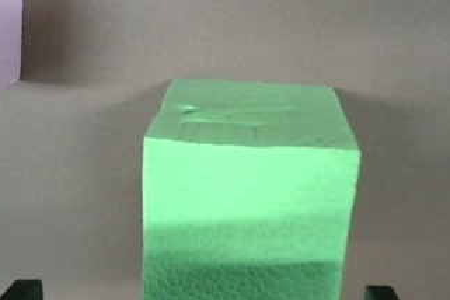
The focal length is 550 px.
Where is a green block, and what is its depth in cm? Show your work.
Location: (251, 201)
Edge pixels: (142, 192), (352, 210)
Apparent size = sqrt((352 - 142)**2 + (210 - 192)**2) = 211 px
Real size ~ 6.0 cm
Distance = focal length * real size / apparent size = 550 * 6.0 / 211 = 15.6 cm
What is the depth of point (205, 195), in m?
0.155
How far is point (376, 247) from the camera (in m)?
0.224
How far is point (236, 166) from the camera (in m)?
0.153
